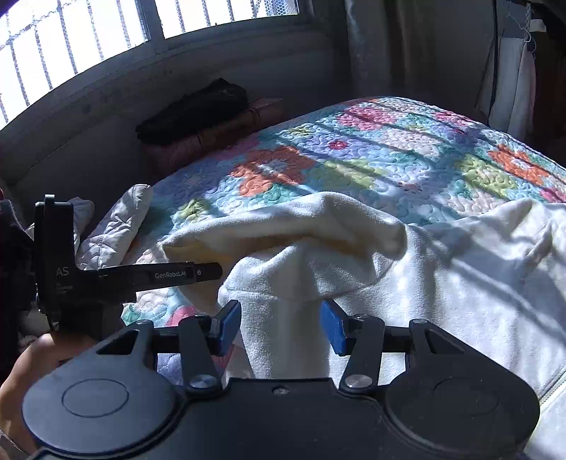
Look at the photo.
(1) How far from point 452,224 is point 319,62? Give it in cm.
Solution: approx 98.4 cm
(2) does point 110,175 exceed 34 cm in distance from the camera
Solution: yep
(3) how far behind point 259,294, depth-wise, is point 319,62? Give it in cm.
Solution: Roughly 73.6 cm farther from the camera.
